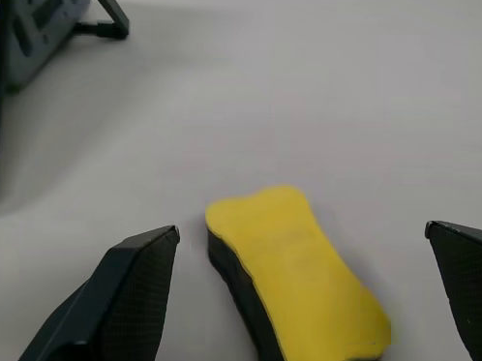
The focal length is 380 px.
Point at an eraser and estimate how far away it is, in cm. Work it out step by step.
Position in the image: (297, 287)
Opposite edges: (240, 313), (344, 261)
Size in pixels = √((344 - 240)² + (313 - 261)²) = 116 px
True size ≈ 3.6 cm
Distance from the camera = focal length × true size / size in pixels = 380 × 3.6 / 116 = 11.8 cm
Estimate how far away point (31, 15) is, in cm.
19.0
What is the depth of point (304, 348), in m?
0.097
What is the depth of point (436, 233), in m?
0.099
